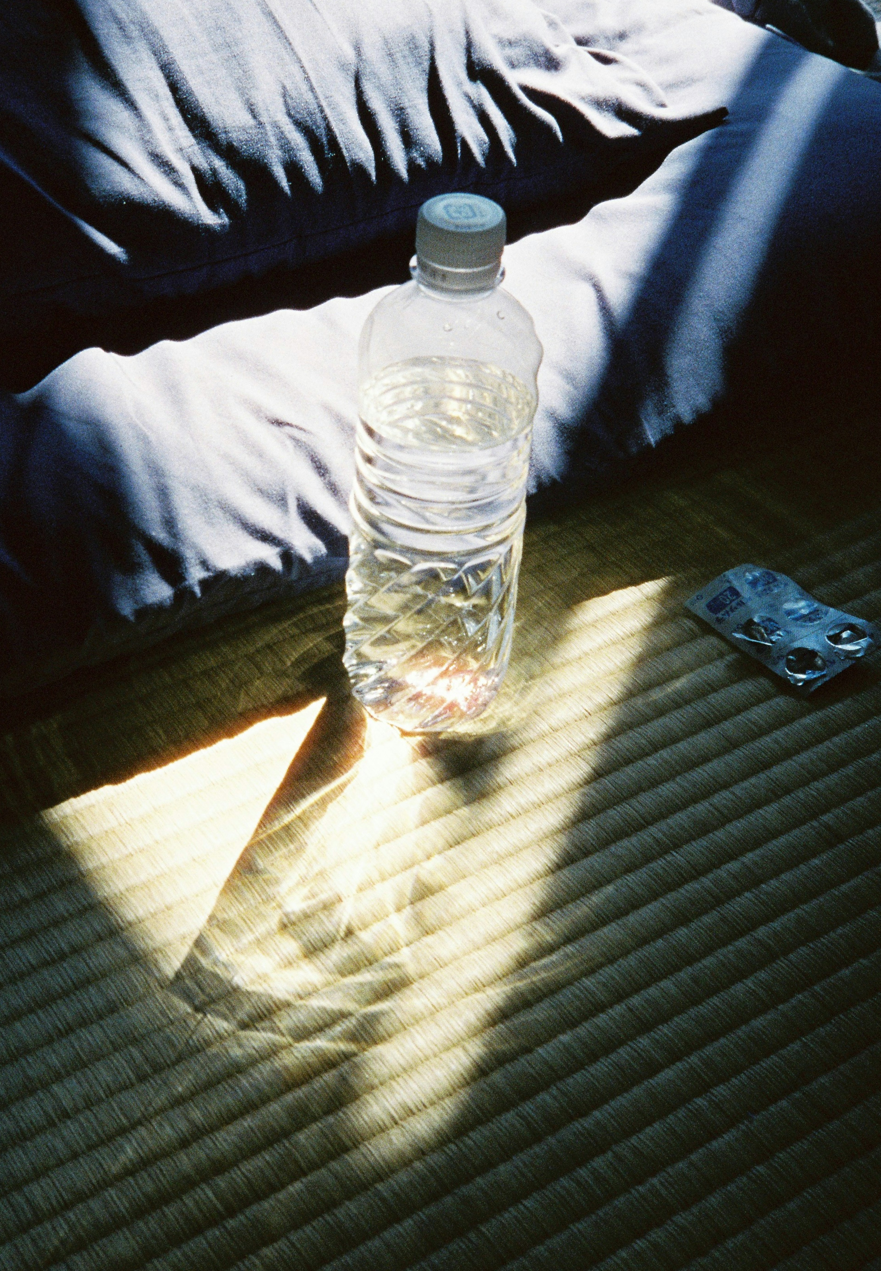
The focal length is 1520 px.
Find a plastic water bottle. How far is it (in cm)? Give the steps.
Pixel: (439, 475)
Endpoints: (420, 731), (462, 193)
Size in the image = sqrt((462 - 420)**2 + (731 - 193)**2) = 540 px
Physical size ~ 21.5 cm
Distance = focal length * physical size / size in the image = 1520 * 21.5 / 540 = 60.5 cm
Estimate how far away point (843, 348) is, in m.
0.65
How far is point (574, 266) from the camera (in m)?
0.63
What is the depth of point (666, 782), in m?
0.56
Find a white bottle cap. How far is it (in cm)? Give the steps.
Pixel: (460, 240)
Endpoints: (457, 290), (464, 193)
Size in the image = sqrt((464 - 457)**2 + (290 - 193)**2) = 97 px
Physical size ~ 3.1 cm
Distance = focal length * physical size / size in the image = 1520 * 3.1 / 97 = 48.6 cm
